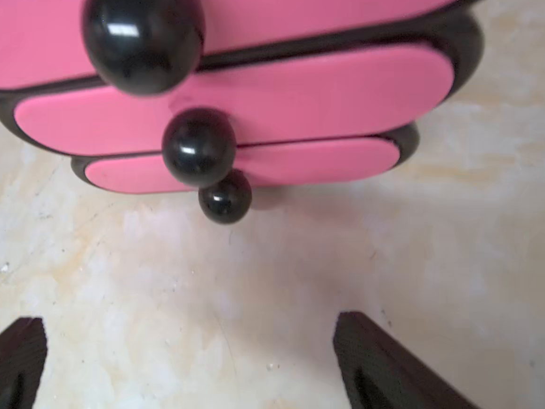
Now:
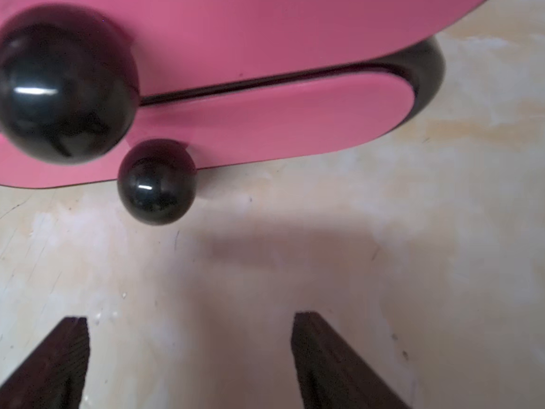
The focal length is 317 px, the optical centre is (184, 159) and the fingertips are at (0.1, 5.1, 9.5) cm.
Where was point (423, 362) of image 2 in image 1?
[402, 329]
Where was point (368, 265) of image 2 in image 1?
[367, 263]
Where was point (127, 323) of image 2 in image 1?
[195, 291]
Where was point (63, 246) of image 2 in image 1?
[147, 236]
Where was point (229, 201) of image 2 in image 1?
[270, 212]
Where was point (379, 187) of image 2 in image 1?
[379, 208]
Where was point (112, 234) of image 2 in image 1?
[183, 230]
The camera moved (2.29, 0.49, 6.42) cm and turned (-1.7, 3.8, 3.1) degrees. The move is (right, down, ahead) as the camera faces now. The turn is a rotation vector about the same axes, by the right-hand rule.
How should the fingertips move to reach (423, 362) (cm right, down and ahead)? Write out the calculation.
Match in image 1: (402, 329)
Lens distortion: small
With the camera's turn undone = (402, 329) rotated by (1.7, -3.8, -3.1) degrees = (378, 300)
Disparity in y = 300 − 362 = -62 px
Pixels from centre = 300 − 159 = 141 px
Depth = (focal length × move down − pixels from centre × move ahead) ÷ disparity = (317 × 0.49 − 141 × 6.42) ÷ (-62) = (155.33 − 905.22) ÷ (-62) = -749.89 ÷ (-62) = 12.1 cm
Right of the camera ≈ 9.1 cm
Down from the camera ≈ 7.2 cm
Offset = (right, down, depth) − fingertips = (9.1, 7.2, 12.1) − (0.1, 5.1, 9.5) = (9.0, 2.1, 2.6) cm
Would closing now pinch that exact spot? no
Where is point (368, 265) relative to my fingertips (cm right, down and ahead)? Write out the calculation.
Match in image 1: (367, 263)
Lens distortion: small, but non-square pixels can throw off triangulation
Depth ≈ 12.8 cm
Right of the camera ≈ 7.4 cm
Down from the camera ≈ 4.0 cm
Offset = (right, down, depth) − fingertips = (7.4, 4.0, 12.8) − (0.1, 5.1, 9.5) = (7.3, -1.1, 3.3) cm
Would closing now pinch that exact spot? no
